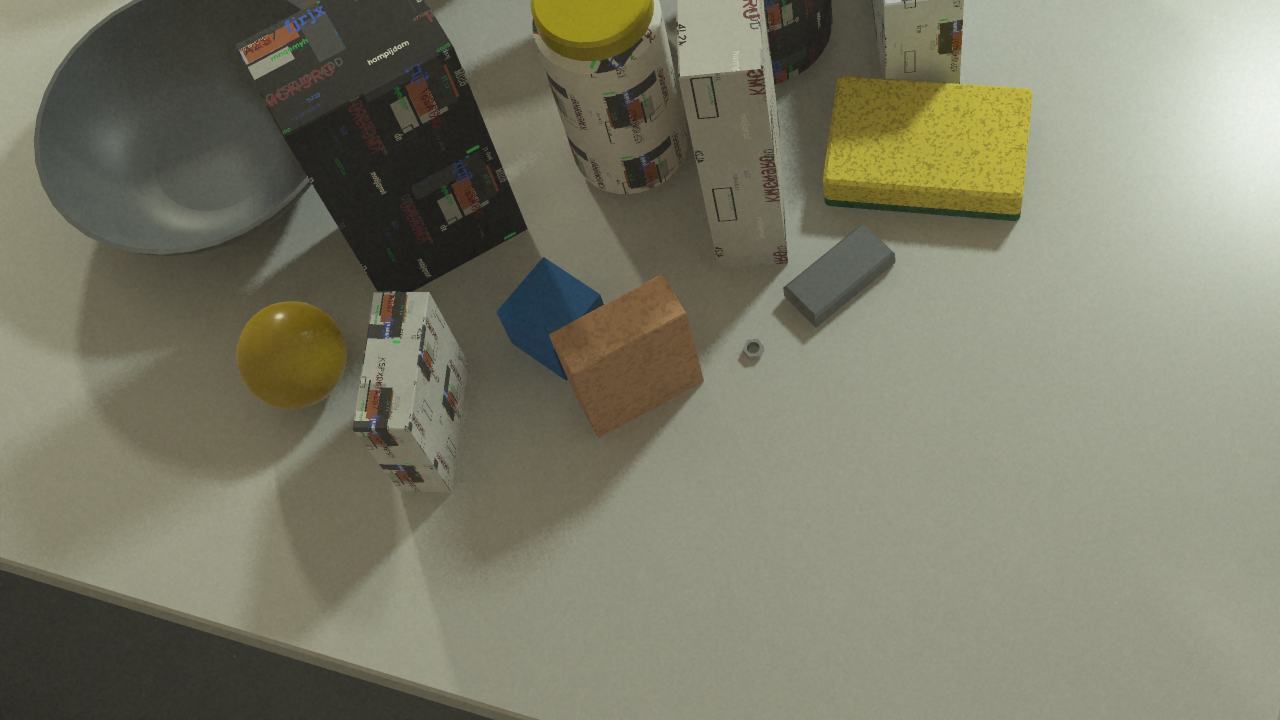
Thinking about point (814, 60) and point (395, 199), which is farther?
point (814, 60)

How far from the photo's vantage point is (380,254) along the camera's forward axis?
2.991 feet

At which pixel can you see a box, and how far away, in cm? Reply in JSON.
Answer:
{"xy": [386, 135], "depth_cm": 83.3}

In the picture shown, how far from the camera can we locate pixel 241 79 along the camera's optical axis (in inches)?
40.32

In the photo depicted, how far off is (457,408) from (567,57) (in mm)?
193

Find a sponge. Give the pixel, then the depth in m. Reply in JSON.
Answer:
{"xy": [928, 148], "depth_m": 0.919}

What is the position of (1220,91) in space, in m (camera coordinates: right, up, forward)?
(0.311, 0.144, 0.939)

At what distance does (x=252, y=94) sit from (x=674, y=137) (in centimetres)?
26.1

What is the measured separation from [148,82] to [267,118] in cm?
7.5

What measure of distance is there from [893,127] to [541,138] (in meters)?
0.199

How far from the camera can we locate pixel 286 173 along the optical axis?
994 mm

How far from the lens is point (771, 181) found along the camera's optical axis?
33.60 inches

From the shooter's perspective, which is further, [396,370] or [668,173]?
[668,173]

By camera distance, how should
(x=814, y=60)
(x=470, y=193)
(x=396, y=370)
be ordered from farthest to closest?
(x=814, y=60) → (x=470, y=193) → (x=396, y=370)

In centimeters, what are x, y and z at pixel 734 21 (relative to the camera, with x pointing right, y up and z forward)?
(4.2, 15.0, 77.9)

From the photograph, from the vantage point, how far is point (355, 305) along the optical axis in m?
0.958

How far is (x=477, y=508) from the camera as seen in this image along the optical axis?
0.899 meters

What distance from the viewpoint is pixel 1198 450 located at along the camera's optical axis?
0.859 meters

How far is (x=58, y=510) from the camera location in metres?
0.932
